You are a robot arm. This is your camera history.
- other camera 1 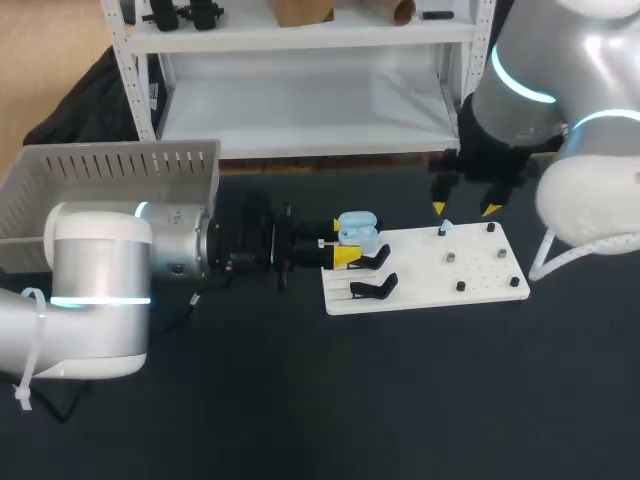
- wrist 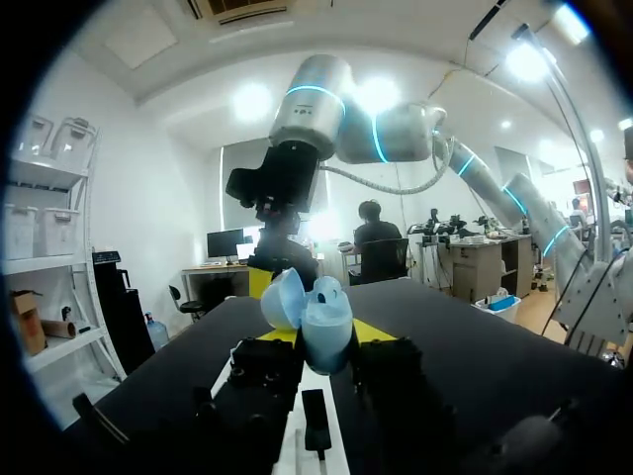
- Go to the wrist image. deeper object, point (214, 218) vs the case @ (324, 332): point (214, 218)
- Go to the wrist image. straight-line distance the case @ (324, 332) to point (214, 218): 304 cm
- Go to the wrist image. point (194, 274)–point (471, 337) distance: 273 cm
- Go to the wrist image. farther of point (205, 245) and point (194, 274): point (205, 245)
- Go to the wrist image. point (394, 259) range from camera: 172 cm
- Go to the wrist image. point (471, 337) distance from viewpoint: 25 cm
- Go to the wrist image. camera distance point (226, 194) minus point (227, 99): 104 cm
